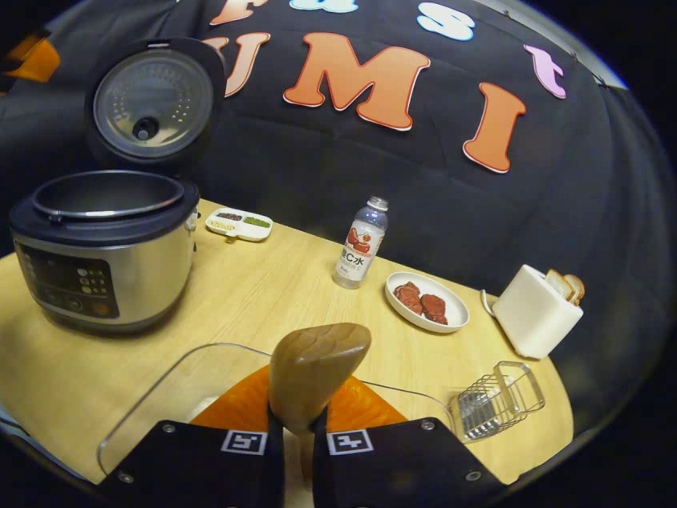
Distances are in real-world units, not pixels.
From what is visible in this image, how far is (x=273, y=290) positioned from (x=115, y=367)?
0.309m

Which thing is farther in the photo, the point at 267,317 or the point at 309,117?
the point at 309,117

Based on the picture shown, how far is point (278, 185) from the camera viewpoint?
75.6cm

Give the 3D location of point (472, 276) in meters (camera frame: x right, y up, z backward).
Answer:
(0.453, -0.085, -0.783)

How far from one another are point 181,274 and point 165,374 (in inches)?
5.54

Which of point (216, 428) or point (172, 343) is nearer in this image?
point (216, 428)

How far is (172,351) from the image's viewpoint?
23.8 centimetres

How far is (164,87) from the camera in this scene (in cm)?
22.2

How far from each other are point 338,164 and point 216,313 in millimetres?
563

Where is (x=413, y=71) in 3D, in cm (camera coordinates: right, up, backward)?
(24.9, 58.6, -54.1)

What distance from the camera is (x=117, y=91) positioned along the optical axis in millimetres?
188

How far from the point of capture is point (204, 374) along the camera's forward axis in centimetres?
22.8

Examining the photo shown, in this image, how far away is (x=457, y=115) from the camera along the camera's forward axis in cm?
58.7

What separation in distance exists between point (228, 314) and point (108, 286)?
0.200m

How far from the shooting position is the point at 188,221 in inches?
10.45

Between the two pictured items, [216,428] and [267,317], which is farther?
[267,317]

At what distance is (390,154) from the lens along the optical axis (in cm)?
66.9
